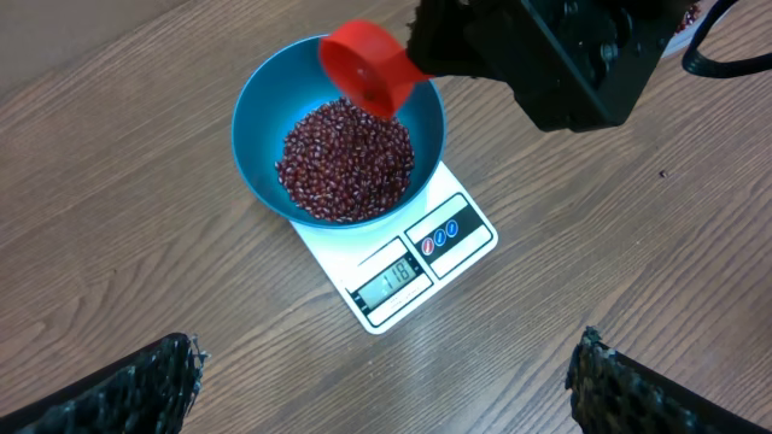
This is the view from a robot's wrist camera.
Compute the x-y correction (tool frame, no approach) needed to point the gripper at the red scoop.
Left 0.01 m, then up 0.05 m
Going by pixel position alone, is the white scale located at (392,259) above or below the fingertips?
Above
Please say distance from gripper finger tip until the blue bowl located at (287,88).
0.30 m
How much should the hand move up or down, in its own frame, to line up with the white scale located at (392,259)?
Down 0.12 m
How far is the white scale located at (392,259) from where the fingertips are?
0.26 m
